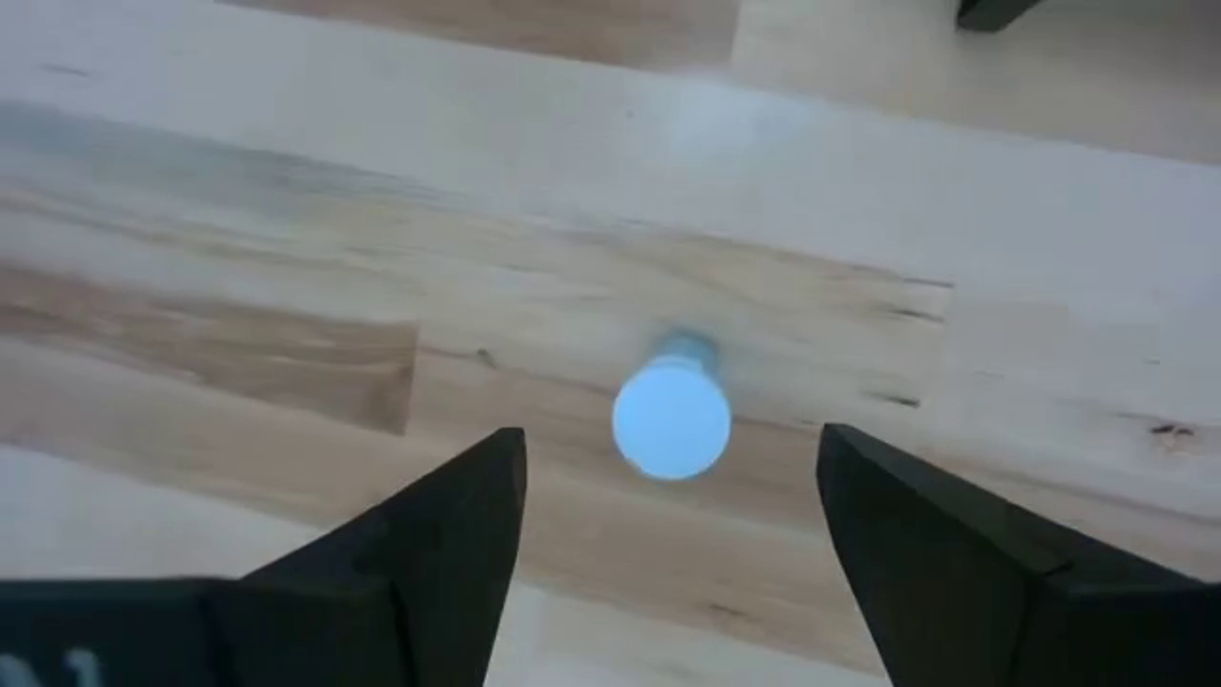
* **measured depth of the round white cap seen at <672, 420>:** 13 cm
